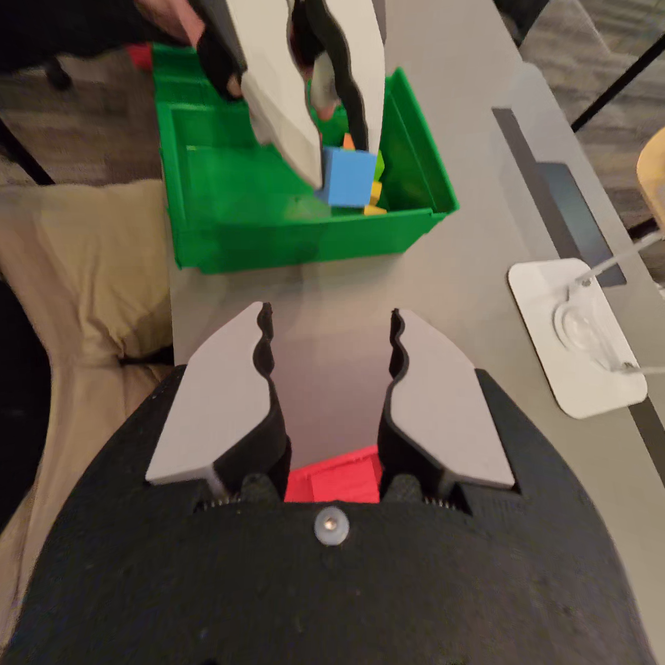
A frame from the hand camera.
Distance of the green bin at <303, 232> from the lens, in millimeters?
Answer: 277 mm
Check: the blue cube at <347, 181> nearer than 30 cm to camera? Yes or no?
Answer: yes
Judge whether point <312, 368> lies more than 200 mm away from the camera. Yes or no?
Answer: yes
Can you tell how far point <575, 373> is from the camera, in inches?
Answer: 15.6 in
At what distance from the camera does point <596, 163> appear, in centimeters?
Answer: 176.3 cm
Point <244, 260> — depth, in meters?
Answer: 0.308 m
